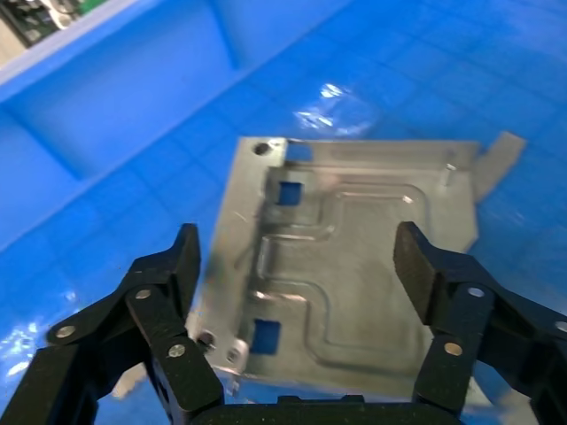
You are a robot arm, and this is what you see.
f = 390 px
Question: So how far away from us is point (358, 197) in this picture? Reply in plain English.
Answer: Roughly 0.238 m.

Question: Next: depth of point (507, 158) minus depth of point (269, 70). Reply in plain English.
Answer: My estimate is -0.104 m.

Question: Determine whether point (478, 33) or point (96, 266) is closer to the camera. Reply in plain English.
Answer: It's point (96, 266).

